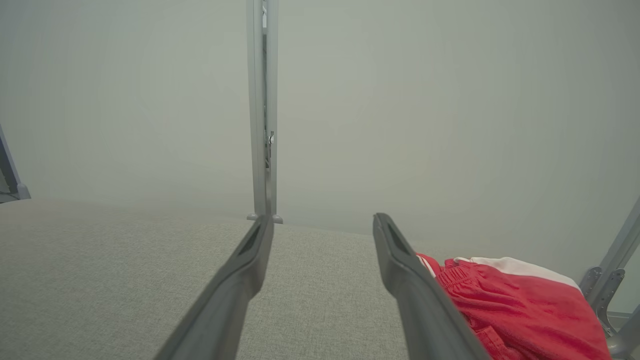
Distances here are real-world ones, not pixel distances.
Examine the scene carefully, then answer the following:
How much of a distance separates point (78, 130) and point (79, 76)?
0.567 ft

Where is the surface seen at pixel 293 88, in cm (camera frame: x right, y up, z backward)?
(-6.9, 29.8, -65.3)

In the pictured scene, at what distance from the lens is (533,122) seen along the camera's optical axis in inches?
22.90

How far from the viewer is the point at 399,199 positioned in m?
0.705

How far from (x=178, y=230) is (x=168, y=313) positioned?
0.645 ft

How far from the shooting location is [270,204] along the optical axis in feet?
2.568

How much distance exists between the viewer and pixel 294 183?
0.744 metres

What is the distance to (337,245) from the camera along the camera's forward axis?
41.8 centimetres

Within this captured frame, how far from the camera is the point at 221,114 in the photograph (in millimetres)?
696

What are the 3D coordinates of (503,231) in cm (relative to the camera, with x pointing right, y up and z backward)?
(51.6, -8.7, -68.1)

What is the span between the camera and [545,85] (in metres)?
0.551

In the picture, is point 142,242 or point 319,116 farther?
point 319,116

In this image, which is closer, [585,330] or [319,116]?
[585,330]

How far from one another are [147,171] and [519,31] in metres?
1.077

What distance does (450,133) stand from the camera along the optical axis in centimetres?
62.4

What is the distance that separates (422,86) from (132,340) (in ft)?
2.308

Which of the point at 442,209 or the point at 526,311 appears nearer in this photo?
the point at 526,311

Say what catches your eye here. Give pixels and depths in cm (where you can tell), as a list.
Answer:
- metal bracket (607, 290)
- garment (509, 309): 24.9 cm
